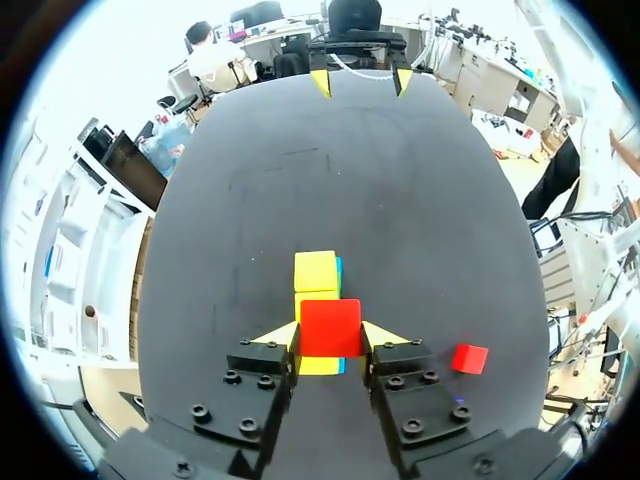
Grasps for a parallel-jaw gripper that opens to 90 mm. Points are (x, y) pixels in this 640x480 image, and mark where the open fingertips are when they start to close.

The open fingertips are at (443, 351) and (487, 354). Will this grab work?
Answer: Yes

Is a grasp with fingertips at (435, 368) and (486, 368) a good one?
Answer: Yes

